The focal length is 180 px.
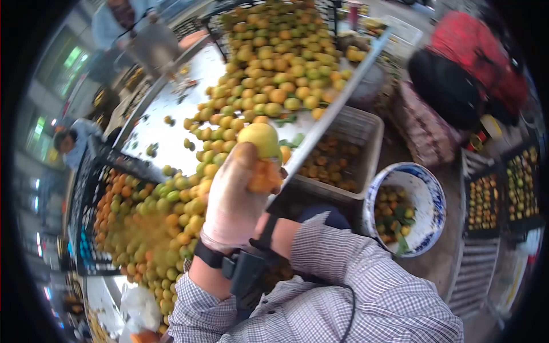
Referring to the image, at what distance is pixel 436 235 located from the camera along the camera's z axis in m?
0.396

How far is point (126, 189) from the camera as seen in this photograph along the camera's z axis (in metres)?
0.474

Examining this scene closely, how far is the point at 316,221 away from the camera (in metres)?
0.307

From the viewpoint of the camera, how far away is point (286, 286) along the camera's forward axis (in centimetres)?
39.5

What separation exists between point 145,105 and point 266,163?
1.040m

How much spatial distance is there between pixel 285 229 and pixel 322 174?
1.820ft

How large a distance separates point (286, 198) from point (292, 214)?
0.076m

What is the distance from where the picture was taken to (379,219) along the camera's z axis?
0.669 meters

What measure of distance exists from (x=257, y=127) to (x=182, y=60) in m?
1.041

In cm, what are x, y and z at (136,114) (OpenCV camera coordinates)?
(-87.4, -37.8, 73.5)

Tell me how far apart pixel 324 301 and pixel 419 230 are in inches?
22.13

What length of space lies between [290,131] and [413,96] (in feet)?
2.000

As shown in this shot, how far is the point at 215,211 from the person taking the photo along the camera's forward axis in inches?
7.66

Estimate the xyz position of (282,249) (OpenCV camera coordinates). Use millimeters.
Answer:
(0, 138, 319)

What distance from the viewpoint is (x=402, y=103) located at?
634 mm

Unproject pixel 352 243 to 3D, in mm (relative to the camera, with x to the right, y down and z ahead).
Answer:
(126, 118, 283)

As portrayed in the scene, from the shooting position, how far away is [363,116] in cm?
64.5

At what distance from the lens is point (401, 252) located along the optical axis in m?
0.407
